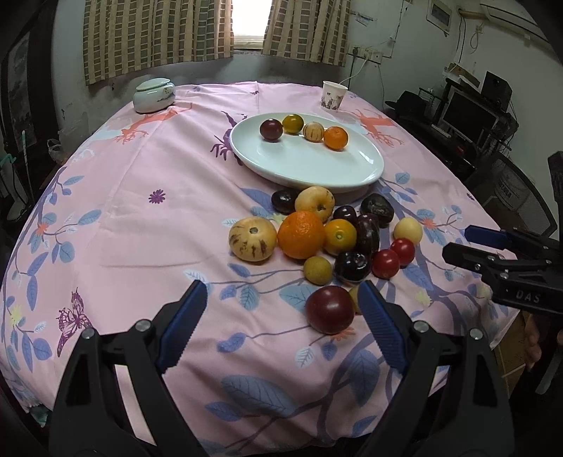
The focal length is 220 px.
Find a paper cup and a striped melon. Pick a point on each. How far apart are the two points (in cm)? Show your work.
Paper cup: at (333, 96), depth ≈ 51.2 cm
Striped melon: at (252, 239), depth ≈ 19.1 cm
Gap in the image plane ≈ 40.2 cm
Depth gap = 51.2 - 19.1 = 32.1 cm
Distance = sqrt(gap in the image plane^2 + depth gap^2) = sqrt(40.2^2 + 32.1^2) = 51.4 cm
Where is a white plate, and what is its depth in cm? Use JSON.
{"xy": [317, 169], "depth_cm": 32.3}
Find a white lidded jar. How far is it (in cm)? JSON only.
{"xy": [154, 95], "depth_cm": 44.4}
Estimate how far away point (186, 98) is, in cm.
54.5
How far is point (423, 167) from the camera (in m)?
0.38
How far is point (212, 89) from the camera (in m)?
0.61
